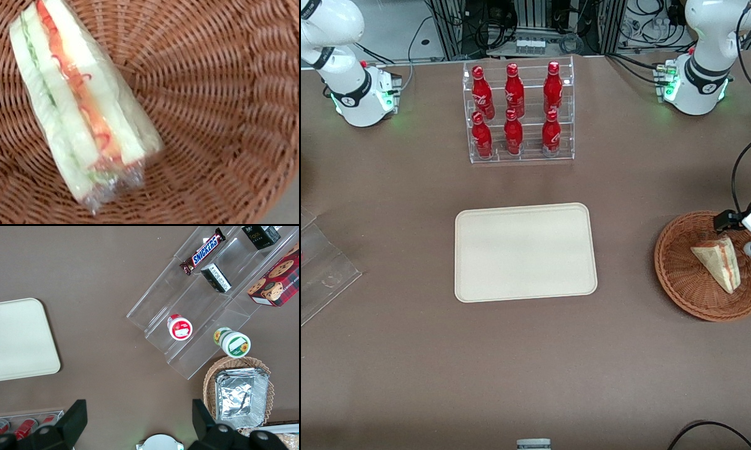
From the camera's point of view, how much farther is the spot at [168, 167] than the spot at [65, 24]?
Approx. 7.8 cm.

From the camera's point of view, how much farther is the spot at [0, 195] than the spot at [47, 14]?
Approx. 4.7 cm.

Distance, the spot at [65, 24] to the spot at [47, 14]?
Approx. 1.9 cm.

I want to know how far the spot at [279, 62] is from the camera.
Approx. 30.5 cm.

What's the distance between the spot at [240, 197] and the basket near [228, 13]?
Approx. 14.1 cm.

